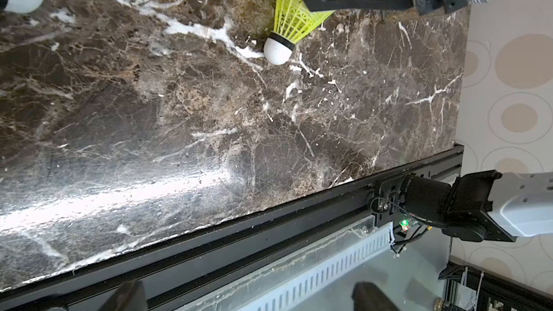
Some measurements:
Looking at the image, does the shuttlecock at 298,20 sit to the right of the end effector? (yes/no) yes
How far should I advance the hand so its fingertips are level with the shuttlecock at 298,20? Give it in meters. roughly 0.20 meters
